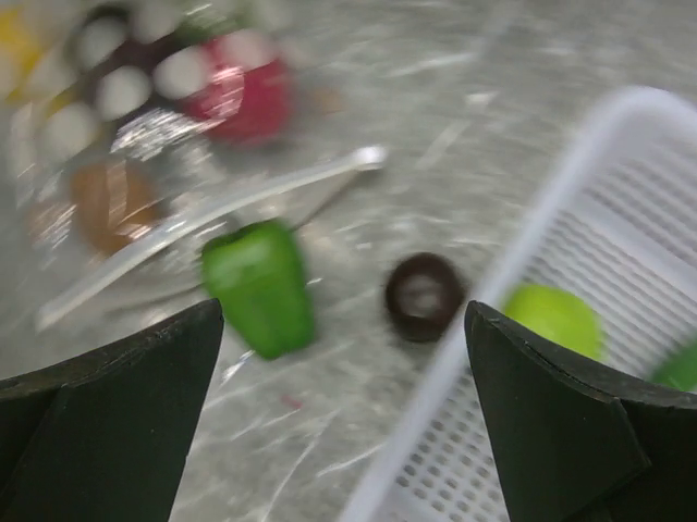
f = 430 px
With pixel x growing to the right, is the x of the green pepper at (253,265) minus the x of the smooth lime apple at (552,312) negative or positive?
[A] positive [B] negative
B
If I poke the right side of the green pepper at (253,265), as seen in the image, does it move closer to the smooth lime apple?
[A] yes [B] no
B
